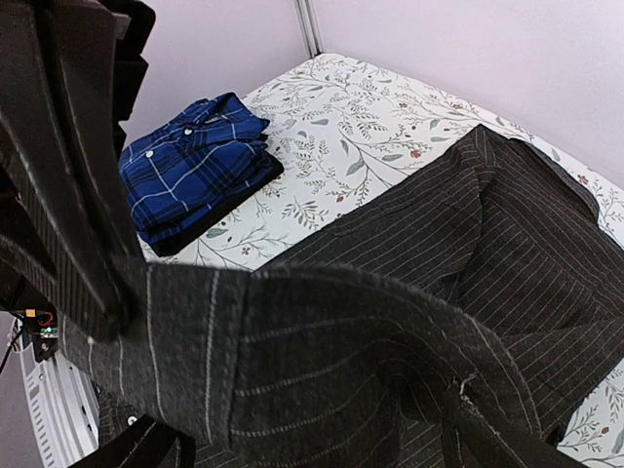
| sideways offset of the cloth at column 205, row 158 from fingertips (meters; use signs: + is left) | 0.150 |
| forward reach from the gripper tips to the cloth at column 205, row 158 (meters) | 0.377 |
